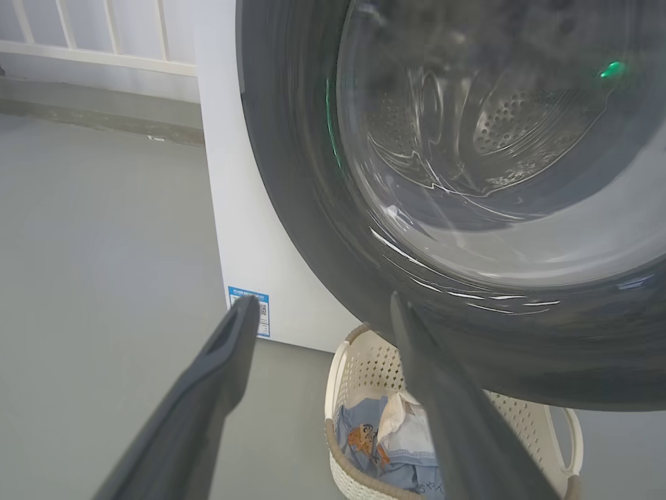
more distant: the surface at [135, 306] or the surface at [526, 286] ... the surface at [135, 306]
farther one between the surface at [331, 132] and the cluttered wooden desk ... not in this picture
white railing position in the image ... [65, 42]
